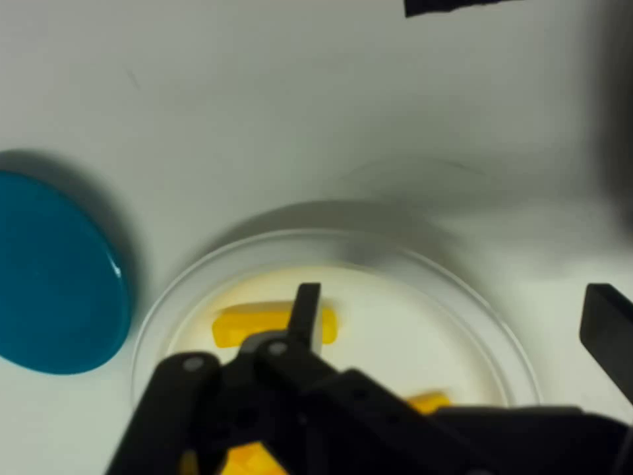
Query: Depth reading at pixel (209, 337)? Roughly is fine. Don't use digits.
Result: Twenty-two centimetres
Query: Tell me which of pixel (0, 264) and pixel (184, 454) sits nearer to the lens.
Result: Pixel (184, 454)
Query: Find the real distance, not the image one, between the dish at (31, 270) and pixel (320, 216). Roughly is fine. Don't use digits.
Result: Thirteen centimetres
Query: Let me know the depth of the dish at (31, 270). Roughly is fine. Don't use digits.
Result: Twenty-three centimetres
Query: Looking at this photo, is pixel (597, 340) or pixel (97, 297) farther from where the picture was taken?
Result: Pixel (97, 297)
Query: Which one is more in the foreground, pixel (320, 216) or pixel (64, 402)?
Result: Pixel (320, 216)
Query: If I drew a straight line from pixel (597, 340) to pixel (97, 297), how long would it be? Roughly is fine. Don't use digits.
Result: Twenty centimetres
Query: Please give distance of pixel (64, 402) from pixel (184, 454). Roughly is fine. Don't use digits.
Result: Twenty centimetres
